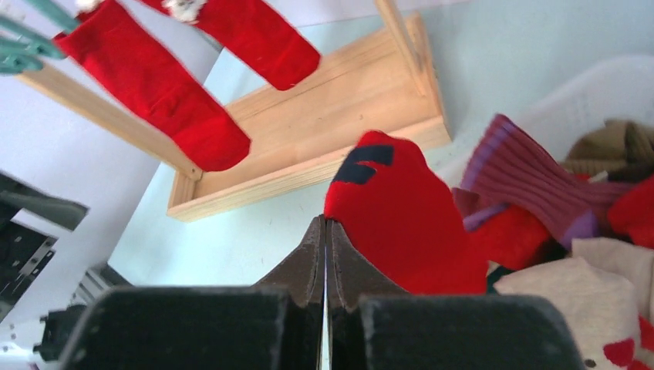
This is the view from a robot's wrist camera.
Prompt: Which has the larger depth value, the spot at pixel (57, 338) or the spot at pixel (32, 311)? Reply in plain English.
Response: Given the spot at pixel (57, 338) and the spot at pixel (32, 311), the farther one from the lens is the spot at pixel (32, 311).

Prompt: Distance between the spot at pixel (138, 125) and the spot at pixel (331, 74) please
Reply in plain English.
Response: The estimated distance from the spot at pixel (331, 74) to the spot at pixel (138, 125) is 0.39 m.

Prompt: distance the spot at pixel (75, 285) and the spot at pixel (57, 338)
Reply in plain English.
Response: As the crow flies, the spot at pixel (75, 285) to the spot at pixel (57, 338) is 0.37 m.

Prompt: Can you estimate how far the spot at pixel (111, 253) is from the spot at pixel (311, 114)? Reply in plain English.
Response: The distance separating the spot at pixel (311, 114) and the spot at pixel (111, 253) is roughly 0.70 m.

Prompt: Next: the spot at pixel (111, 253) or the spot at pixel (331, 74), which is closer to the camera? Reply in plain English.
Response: Comparing how far the spot at pixel (111, 253) and the spot at pixel (331, 74) are from the camera, the nearer is the spot at pixel (331, 74).

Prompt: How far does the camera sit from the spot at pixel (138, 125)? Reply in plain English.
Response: Along the camera's viewing axis, the spot at pixel (138, 125) is 0.64 m out.

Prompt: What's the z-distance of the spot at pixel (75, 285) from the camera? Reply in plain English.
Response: Along the camera's viewing axis, the spot at pixel (75, 285) is 0.85 m out.

